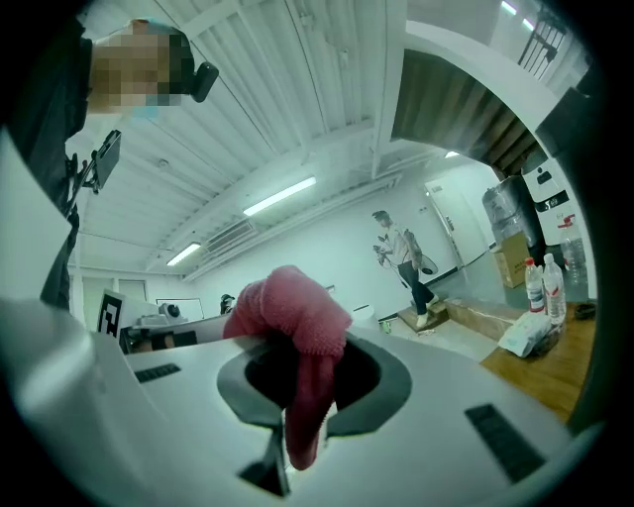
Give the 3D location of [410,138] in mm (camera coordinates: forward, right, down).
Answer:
(1722, 1461, -1683)

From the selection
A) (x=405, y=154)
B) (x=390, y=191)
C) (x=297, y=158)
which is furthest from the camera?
(x=390, y=191)

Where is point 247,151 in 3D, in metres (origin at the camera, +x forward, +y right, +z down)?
(1.577, -0.825, -1.223)

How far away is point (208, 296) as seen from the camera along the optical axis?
3696mm

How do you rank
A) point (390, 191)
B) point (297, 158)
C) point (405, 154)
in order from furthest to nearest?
point (390, 191) > point (405, 154) > point (297, 158)

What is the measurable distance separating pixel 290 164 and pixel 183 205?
5.848 feet

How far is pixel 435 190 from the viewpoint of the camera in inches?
105.48

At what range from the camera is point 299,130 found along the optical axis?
4.383 feet

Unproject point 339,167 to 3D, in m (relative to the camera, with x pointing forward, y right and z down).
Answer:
(2.441, 0.450, -1.443)

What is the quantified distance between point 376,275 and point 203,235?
12.189ft

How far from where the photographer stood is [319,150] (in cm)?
174.3

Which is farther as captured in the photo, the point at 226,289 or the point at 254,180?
the point at 226,289

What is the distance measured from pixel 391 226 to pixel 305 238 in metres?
1.855

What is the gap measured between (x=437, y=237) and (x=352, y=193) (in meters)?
2.043

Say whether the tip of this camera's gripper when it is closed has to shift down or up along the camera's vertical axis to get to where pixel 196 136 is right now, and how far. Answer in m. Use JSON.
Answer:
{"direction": "up", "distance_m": 1.242}

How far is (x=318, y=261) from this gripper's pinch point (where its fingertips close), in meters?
3.044

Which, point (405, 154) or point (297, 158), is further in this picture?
point (405, 154)

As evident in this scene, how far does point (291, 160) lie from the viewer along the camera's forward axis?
1805mm

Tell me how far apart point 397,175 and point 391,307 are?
2.637 meters

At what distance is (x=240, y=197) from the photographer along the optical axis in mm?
2122

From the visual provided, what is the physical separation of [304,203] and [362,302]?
2402mm

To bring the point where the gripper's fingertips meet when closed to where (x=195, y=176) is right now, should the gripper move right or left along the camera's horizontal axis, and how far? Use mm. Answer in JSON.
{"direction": "left", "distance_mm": 1535}

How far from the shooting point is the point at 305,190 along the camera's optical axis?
278.1 cm

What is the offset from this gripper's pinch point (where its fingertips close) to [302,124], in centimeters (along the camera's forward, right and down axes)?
(139.2, -12.7, -156.4)

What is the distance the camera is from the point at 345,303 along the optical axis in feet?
9.497

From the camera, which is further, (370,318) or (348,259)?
(348,259)

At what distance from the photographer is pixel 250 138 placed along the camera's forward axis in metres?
1.431
